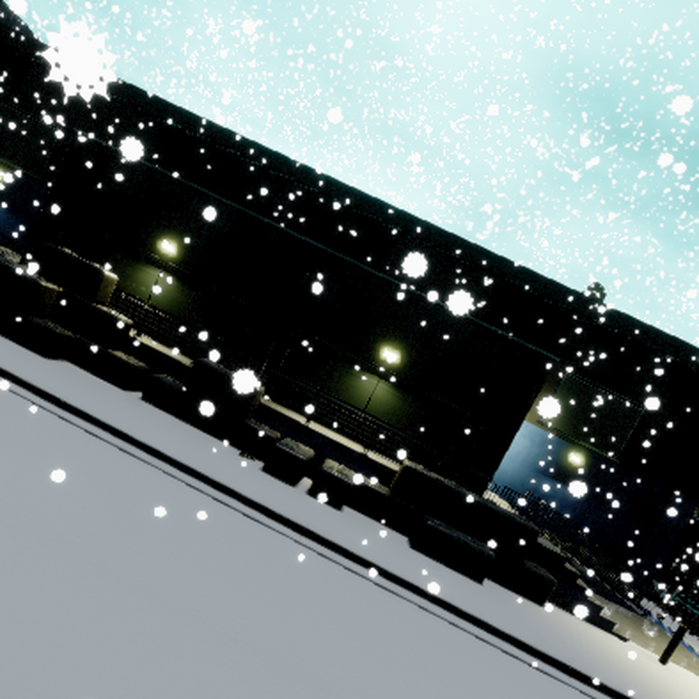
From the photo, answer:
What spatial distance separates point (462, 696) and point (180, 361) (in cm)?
1212

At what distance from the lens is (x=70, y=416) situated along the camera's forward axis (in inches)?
461

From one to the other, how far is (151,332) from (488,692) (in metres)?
13.3

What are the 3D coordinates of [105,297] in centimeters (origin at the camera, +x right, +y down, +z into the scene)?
(-725, -147, 1666)

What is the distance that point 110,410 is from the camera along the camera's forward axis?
42.6 ft

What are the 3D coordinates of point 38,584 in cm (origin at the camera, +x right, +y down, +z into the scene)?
(-334, 252, 556)

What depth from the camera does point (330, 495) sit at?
14.3 m

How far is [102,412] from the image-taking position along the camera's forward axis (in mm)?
12459

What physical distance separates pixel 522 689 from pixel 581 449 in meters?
18.0

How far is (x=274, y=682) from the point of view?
5.93 metres

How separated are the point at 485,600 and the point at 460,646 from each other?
3049 millimetres

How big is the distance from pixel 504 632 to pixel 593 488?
16.4m

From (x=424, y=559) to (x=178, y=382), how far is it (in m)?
8.45

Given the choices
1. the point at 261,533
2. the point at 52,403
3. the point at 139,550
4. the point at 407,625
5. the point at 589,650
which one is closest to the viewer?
the point at 139,550

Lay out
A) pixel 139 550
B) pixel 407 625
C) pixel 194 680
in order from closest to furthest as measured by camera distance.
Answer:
pixel 194 680 < pixel 139 550 < pixel 407 625

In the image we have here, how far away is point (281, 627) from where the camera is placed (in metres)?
7.27

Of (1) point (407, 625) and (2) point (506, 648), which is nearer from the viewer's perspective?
(1) point (407, 625)

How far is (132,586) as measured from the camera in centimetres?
645

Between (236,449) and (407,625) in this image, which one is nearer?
(407,625)

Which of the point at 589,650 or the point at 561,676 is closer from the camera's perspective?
the point at 561,676

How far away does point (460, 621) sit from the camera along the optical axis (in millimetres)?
10944

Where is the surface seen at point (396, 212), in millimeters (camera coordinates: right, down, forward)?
(1926, -5735, 25939)

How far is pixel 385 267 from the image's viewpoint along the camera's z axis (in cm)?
2650
